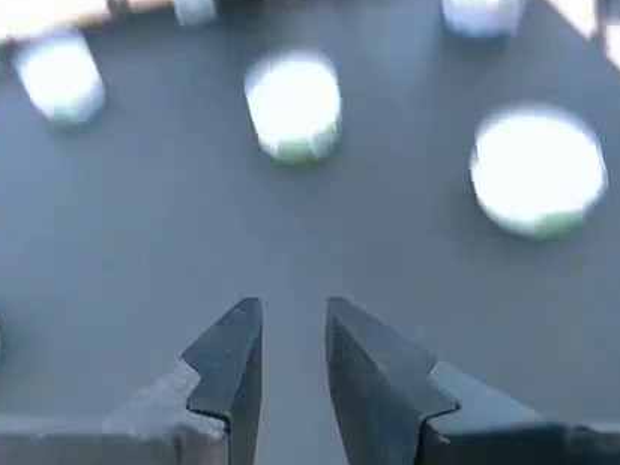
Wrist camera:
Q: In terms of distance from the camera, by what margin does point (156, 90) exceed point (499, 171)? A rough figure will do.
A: By about 160 mm.
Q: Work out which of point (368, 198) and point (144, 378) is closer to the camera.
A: Going with point (144, 378).
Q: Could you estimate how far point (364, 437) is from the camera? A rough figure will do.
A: Roughly 83 mm.
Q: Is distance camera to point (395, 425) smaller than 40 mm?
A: no
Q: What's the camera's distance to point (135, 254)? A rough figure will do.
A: 412 mm, roughly.
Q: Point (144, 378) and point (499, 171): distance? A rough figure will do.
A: Somewhere around 307 mm.
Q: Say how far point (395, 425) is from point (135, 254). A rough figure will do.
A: Roughly 380 mm.
